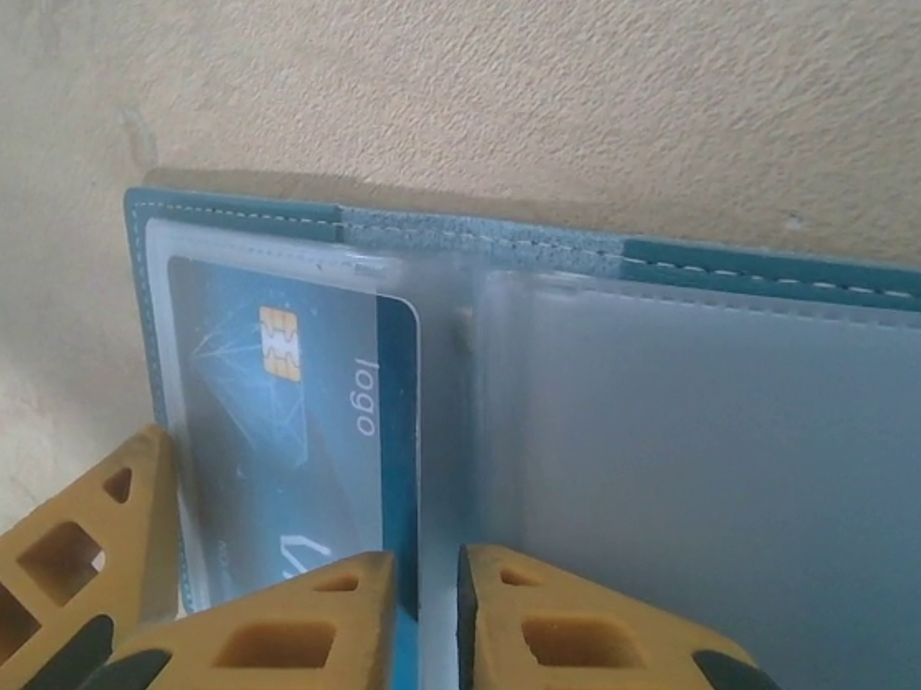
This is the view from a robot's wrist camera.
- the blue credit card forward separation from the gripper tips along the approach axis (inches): 0.8
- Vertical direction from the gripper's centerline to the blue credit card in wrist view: up
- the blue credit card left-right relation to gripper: left
